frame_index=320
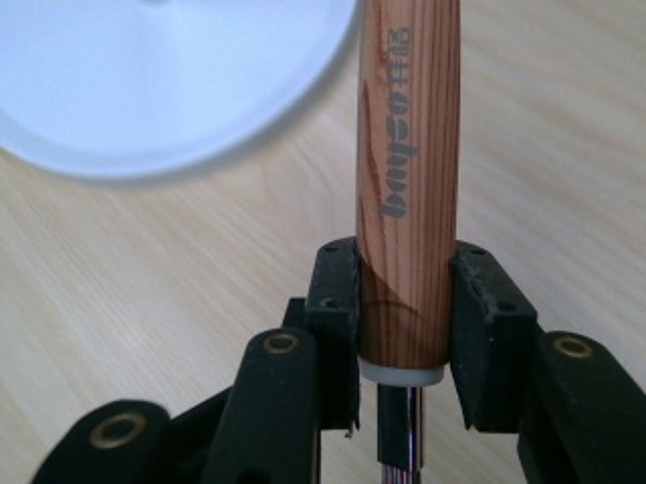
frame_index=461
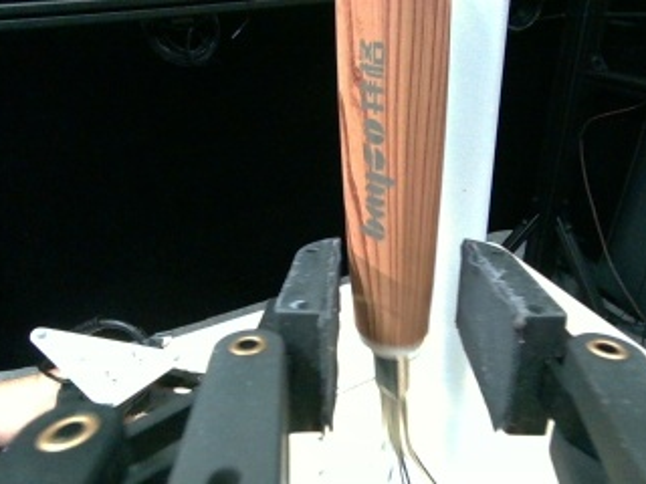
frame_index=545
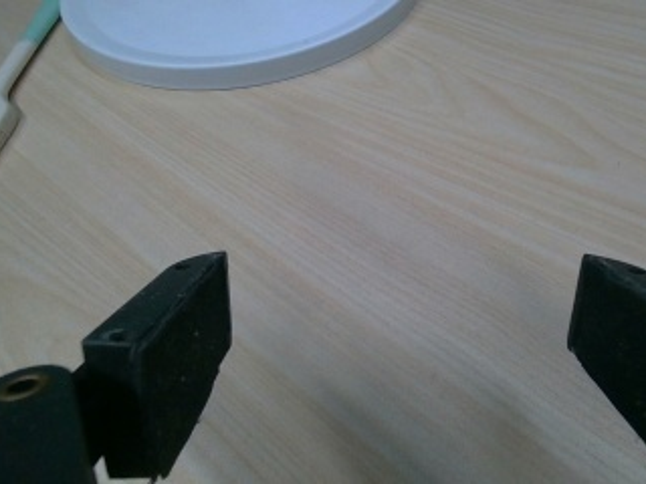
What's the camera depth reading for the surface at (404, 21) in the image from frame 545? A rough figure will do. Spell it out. Twenty-three centimetres
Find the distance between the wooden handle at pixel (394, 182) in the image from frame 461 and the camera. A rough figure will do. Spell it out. Nine centimetres
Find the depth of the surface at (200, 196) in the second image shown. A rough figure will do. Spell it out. One hundred fourteen centimetres
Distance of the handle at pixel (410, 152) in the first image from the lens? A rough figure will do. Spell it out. Nine centimetres
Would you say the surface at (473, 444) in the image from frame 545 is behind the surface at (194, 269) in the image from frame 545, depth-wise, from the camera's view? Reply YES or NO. YES
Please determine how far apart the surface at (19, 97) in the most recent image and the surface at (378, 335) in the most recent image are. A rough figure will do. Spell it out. Twenty-one centimetres
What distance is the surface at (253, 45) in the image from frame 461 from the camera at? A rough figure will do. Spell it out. One hundred centimetres
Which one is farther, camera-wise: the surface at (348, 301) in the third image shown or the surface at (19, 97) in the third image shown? The surface at (19, 97) in the third image shown
